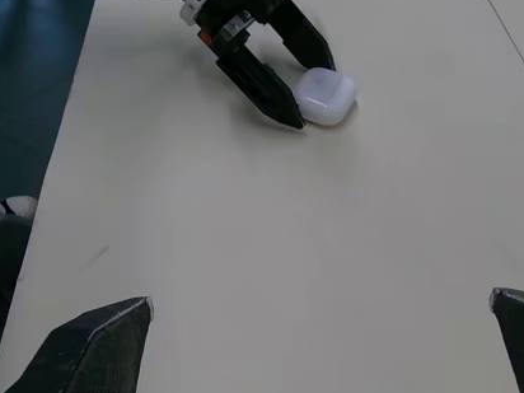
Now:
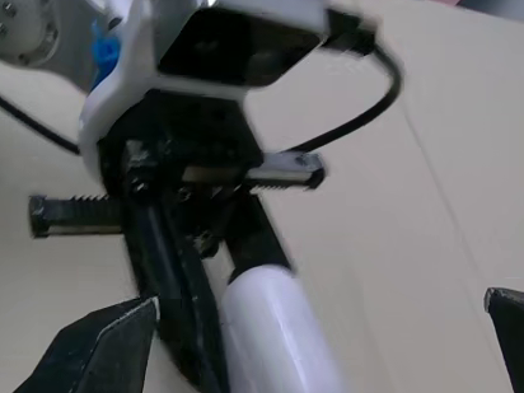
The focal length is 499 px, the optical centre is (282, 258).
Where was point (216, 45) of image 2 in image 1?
out of view
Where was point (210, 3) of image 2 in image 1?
out of view
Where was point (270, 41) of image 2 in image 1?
moved
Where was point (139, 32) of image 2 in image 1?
out of view
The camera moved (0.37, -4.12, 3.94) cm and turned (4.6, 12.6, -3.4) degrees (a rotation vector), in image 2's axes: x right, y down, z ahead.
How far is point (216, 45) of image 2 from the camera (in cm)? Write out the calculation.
In image 1: out of view, so can't triangulate
Depth ≈ 13.4 cm
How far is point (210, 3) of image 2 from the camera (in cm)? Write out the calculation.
In image 1: out of view, so can't triangulate
Depth ≈ 11.7 cm
